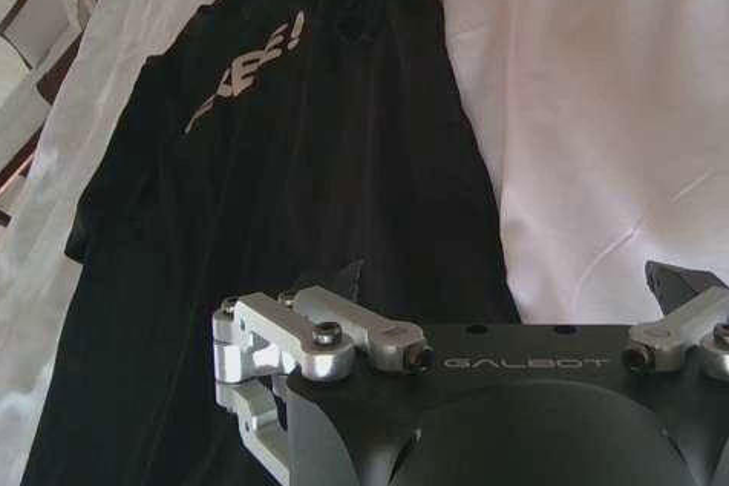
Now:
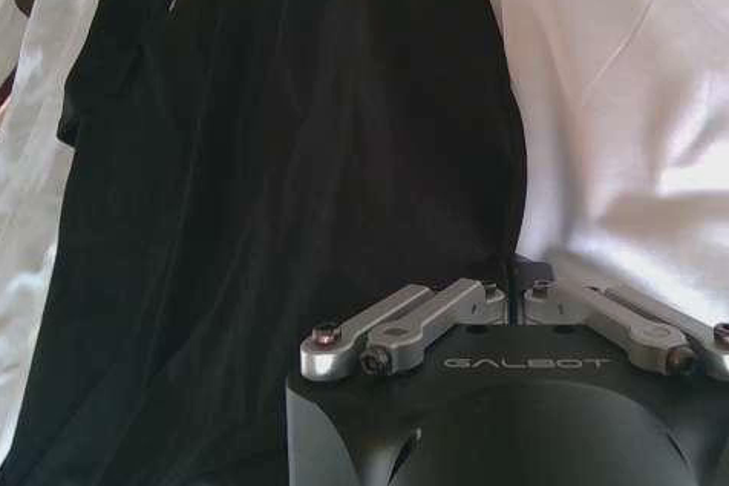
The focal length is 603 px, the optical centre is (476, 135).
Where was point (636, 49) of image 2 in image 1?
[624, 264]
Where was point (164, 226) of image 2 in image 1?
[162, 366]
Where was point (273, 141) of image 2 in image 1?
[276, 291]
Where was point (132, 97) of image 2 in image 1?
[142, 220]
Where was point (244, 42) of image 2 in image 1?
[254, 179]
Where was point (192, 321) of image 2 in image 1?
[181, 475]
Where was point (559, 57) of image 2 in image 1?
[552, 258]
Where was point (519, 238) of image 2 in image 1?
hidden
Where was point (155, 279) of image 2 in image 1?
[148, 424]
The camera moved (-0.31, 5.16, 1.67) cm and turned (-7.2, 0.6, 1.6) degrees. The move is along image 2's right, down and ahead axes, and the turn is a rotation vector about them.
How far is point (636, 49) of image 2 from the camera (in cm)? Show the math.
In image 1: (624, 264)
Lens distortion: small
Corrected for the turn = (624, 264) rotated by (7.2, -0.6, -1.6) degrees = (617, 182)
Parallax in y = 182 - 49 = 133 px
Pixels from centre = 182 - 135 = 47 px
Depth = (focal length * move down - pixels from centre * move ahead) / parallax = (603 * 5.16 - 47 * 1.67) / 133 = (3111.48 - 78.49) / 133 = 3032.99 / 133 = 22.8 cm
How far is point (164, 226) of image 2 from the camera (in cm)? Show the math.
In image 1: (162, 366)
Lens distortion: small
Corrected for the turn = (162, 366) rotated by (7.2, -0.6, -1.6) degrees = (172, 292)
Parallax in y = 292 - 226 = 66 px
Pixels from centre = 292 - 135 = 157 px
Depth = (focal length * move down - pixels from centre * move ahead) / parallax = (603 * 5.16 - 157 * 1.67) / 66 = (3111.48 - 262.19) / 66 = 2849.29 / 66 = 43.2 cm
